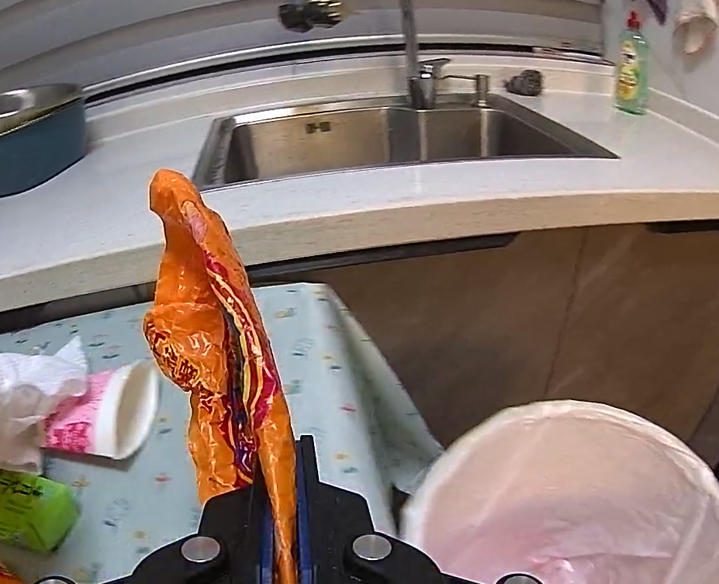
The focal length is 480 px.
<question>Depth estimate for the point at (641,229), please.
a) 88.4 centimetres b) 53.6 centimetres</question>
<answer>b</answer>
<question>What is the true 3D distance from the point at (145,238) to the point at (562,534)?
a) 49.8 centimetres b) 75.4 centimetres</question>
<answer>a</answer>
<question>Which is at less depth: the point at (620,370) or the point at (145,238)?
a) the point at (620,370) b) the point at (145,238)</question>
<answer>b</answer>
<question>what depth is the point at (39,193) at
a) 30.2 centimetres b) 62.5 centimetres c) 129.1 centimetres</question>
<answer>b</answer>
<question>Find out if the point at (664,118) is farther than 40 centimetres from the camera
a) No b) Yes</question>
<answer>b</answer>
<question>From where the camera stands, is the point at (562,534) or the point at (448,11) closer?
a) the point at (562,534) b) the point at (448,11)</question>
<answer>a</answer>
